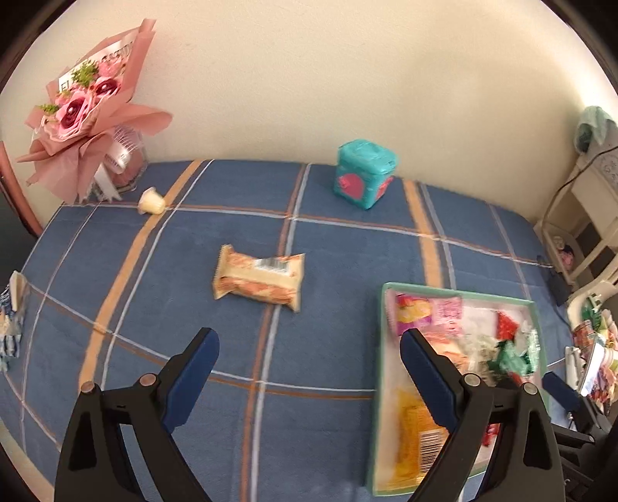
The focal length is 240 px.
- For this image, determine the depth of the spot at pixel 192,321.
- 242 millimetres
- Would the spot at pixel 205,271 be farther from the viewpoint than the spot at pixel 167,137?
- nope
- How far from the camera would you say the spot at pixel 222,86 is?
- 337 millimetres
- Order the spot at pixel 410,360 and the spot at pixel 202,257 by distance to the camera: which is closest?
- the spot at pixel 410,360
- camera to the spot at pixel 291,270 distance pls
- 252 millimetres
